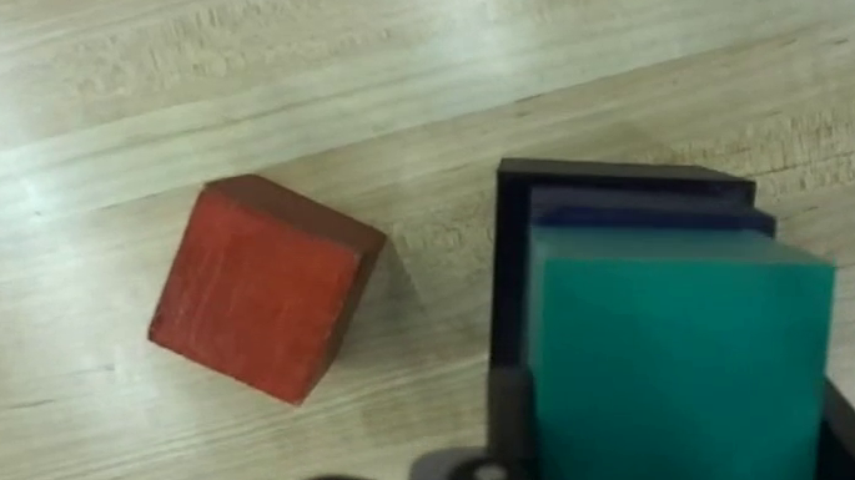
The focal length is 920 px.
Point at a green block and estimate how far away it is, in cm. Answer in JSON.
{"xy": [678, 316], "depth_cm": 14.5}
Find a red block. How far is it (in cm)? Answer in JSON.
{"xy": [273, 262], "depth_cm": 26.1}
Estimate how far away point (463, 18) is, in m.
0.293
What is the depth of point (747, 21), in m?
0.288
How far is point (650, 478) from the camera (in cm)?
15.0
